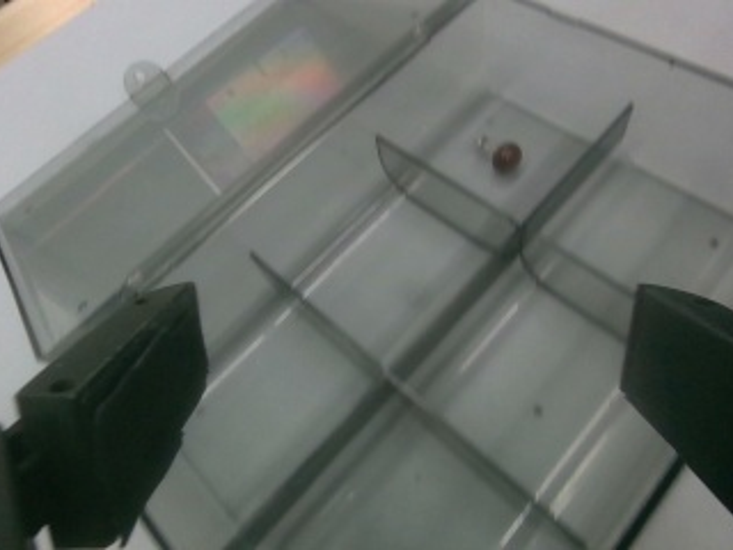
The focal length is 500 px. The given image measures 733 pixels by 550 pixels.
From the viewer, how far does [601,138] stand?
0.530 feet

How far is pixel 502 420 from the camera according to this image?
147 millimetres

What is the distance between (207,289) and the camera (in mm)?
182

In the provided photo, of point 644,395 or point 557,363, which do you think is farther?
point 557,363

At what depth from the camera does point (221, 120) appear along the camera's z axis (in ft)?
0.730

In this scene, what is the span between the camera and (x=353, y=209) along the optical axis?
187 mm

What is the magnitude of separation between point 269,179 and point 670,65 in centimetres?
12.2

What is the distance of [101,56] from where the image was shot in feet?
0.838

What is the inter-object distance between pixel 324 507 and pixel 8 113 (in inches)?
9.68

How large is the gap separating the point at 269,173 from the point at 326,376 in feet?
0.218

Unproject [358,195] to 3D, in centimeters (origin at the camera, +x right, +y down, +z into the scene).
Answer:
(-0.3, -3.0, 18.9)

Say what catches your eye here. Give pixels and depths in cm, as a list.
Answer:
- reddish bead [505,159]: 18.4 cm

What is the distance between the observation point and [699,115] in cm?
15.4

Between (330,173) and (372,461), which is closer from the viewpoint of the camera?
(372,461)

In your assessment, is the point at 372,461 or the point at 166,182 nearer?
the point at 372,461

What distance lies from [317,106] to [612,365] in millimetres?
155

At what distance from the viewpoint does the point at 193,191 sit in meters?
0.206

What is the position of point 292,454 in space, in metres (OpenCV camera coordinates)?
(-0.023, 0.055, 0.151)
